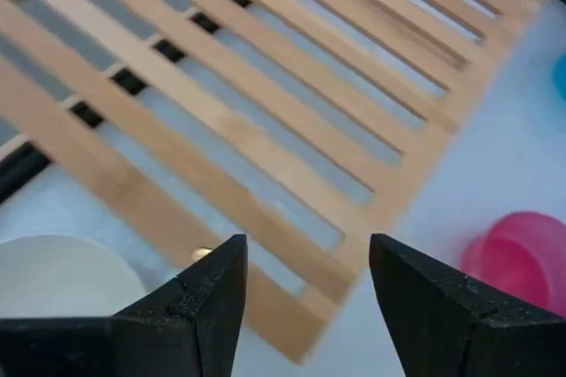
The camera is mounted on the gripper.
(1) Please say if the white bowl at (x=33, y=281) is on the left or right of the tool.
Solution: left
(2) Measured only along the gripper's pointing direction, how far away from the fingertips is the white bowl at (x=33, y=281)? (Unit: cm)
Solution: 12.2
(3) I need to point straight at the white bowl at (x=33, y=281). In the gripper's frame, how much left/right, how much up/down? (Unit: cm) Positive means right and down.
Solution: [-19.8, 9.9]
